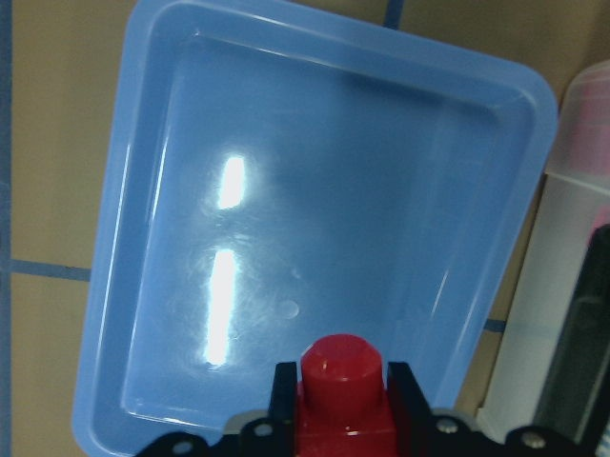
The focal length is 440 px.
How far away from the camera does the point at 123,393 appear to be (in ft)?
1.11

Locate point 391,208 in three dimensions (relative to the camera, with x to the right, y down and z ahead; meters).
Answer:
(0.059, -0.015, 0.310)

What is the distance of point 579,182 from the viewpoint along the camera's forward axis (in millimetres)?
270

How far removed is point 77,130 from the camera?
0.29m

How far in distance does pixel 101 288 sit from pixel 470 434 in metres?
0.25

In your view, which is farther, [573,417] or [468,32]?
[468,32]

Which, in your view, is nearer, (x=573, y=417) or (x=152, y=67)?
(x=573, y=417)

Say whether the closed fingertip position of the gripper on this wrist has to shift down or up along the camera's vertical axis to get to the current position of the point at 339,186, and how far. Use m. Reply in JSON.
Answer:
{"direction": "up", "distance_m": 0.088}

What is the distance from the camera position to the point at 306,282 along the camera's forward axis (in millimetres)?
322

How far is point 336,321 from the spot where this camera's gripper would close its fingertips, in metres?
0.17

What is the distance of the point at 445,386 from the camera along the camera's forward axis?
318mm

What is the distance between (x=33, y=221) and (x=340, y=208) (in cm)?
21.2

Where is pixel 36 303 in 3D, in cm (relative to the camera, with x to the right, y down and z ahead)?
(-19.7, 5.3, 32.1)

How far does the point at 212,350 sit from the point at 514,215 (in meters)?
0.23

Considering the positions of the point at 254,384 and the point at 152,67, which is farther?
the point at 254,384

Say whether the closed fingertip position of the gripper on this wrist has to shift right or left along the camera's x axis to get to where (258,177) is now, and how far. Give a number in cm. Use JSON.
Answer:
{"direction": "left", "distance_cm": 4.6}

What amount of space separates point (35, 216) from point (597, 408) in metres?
0.34

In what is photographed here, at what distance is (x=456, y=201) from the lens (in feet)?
1.02

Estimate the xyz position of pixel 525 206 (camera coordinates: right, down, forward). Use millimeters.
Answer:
(140, -16, 283)

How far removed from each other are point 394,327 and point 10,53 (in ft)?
1.04

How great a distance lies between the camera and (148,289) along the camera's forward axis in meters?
0.32

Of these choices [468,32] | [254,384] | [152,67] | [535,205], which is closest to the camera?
[152,67]

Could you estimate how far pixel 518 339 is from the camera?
319 mm

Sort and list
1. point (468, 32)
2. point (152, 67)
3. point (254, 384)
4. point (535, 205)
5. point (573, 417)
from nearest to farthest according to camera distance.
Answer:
1. point (573, 417)
2. point (152, 67)
3. point (468, 32)
4. point (535, 205)
5. point (254, 384)

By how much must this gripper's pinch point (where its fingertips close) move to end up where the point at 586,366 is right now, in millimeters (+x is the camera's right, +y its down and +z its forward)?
(101, -2, 19)

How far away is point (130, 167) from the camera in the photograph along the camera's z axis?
271 mm

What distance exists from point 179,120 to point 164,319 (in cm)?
14.4
